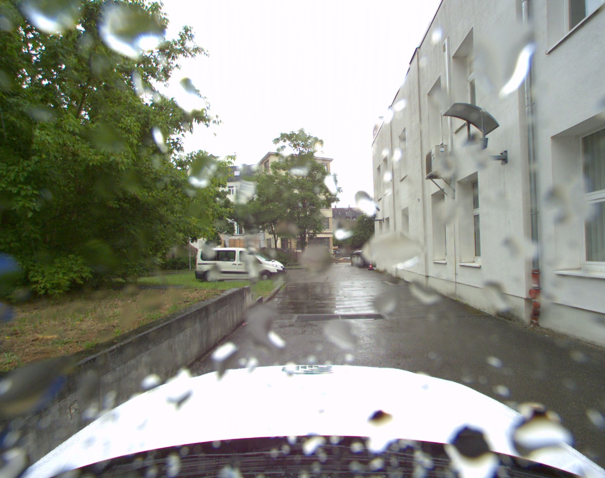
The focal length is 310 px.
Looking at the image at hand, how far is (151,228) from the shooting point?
674cm

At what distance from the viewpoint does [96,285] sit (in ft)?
24.9

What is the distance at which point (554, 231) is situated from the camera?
17.4 feet

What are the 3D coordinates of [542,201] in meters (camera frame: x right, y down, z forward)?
(4.29, -0.66, 5.55)

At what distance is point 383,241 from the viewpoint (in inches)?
750

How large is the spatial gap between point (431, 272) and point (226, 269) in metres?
10.1

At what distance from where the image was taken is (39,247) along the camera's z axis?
218 inches

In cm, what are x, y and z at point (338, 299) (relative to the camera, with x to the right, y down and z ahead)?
(115, 196, 993)

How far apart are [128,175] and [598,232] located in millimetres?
8779

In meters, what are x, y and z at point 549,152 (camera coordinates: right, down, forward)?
(4.24, -1.46, 5.35)

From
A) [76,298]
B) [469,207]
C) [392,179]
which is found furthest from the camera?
[392,179]

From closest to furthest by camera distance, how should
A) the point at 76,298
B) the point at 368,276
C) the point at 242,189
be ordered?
the point at 76,298 < the point at 368,276 < the point at 242,189

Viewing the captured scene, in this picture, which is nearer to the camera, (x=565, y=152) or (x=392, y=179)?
(x=565, y=152)

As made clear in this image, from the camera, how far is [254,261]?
1598cm

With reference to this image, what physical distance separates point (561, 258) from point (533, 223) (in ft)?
2.36

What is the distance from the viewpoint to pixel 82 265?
17.4ft

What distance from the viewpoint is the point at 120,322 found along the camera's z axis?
3514 mm

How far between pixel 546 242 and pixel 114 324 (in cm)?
686

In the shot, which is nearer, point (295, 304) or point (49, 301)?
point (49, 301)

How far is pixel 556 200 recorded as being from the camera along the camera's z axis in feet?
17.4

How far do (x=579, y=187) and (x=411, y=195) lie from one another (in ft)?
25.1

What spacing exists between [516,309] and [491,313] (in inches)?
34.8

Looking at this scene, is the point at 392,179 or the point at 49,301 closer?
the point at 49,301
